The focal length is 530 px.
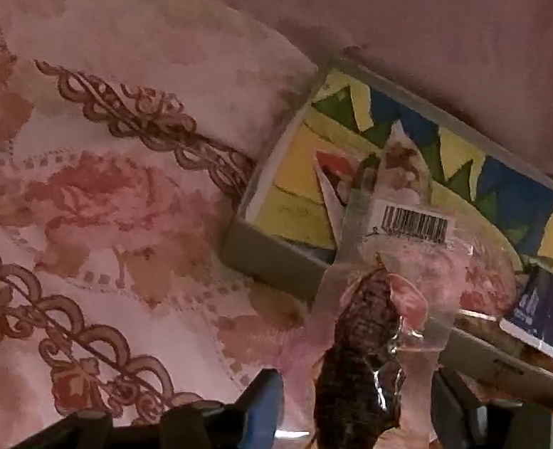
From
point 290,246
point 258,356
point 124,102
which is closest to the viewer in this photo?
point 258,356

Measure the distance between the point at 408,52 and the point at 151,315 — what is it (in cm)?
46.5

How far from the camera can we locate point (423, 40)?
58.0cm

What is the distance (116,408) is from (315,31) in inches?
18.15

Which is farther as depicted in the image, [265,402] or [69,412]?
[69,412]

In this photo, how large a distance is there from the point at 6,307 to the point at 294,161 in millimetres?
237

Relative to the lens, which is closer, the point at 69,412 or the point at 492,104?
the point at 69,412

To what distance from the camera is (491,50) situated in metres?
0.568

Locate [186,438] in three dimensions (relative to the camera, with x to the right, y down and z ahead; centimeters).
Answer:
(-1.7, 3.7, 8.7)

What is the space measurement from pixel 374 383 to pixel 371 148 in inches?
12.90

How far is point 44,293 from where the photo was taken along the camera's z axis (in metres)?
0.225

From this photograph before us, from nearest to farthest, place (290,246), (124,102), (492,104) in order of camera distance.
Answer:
1. (290,246)
2. (124,102)
3. (492,104)

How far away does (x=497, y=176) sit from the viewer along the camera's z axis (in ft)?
1.567

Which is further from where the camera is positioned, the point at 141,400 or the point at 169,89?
the point at 169,89

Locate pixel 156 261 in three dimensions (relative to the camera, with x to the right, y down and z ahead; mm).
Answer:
(-63, 19, 271)

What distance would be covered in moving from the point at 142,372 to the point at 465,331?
0.592 ft

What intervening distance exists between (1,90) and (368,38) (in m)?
0.424

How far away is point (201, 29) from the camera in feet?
1.411

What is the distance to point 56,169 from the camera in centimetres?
29.1

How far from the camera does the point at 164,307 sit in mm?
253

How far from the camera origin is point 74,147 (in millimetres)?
305

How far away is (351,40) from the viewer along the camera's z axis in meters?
0.567

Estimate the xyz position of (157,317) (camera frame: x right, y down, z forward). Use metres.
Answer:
(-0.058, 0.044, 0.245)
